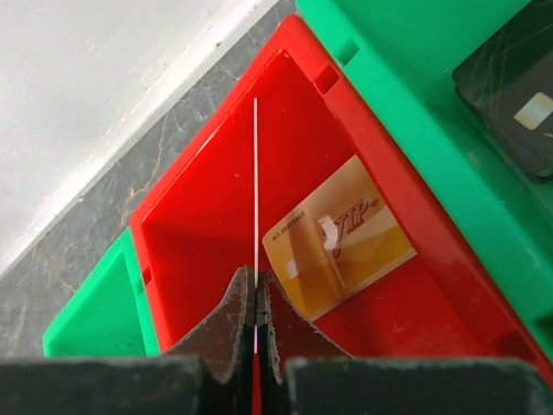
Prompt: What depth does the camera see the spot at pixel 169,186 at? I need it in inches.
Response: It's 7.3 inches away.

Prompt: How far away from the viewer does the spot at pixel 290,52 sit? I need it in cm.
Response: I'd say 14.8 centimetres.

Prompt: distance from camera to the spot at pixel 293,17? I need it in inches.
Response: Roughly 5.9 inches.

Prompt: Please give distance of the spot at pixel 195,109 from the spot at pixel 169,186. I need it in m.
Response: The distance is about 0.156 metres.

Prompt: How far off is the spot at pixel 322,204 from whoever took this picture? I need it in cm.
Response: Roughly 21.3 centimetres.

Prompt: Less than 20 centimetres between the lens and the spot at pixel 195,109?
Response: No.

